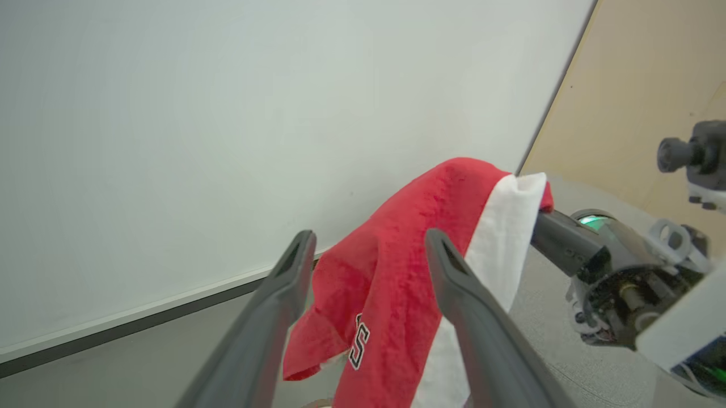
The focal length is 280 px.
(1) Which one is closer up, the spot at (157, 336) or the spot at (131, 186)? Answer in JSON.
Solution: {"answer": "spot at (131, 186)"}
(2) Which has the larger depth value, the spot at (239, 71) or the spot at (108, 342)? Answer in JSON.
Solution: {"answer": "spot at (108, 342)"}
(3) What distance separates the spot at (624, 114) from the camera, in cm? Answer in JSON.
Solution: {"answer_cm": 100.6}
(4) The spot at (594, 314) vs the spot at (181, 198), which is nearer the lens? Answer in JSON.
Solution: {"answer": "spot at (594, 314)"}
(5) Now find how far the spot at (157, 336) is from the spot at (131, 186). I need it in cm. Answer in JSON.
Solution: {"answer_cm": 37.6}
